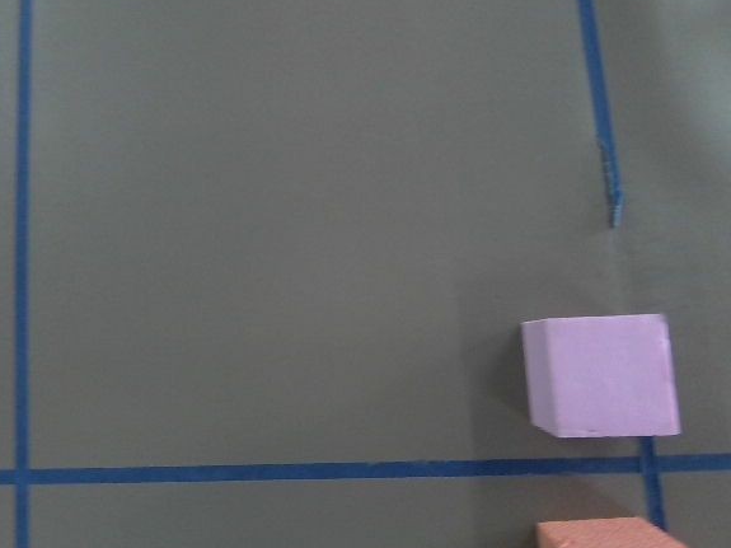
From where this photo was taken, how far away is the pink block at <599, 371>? Maybe 30.9 cm.
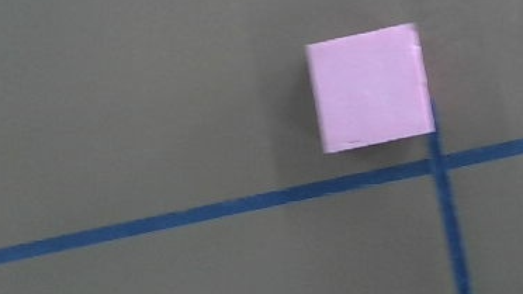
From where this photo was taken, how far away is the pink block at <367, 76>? Maybe 36.4 cm.
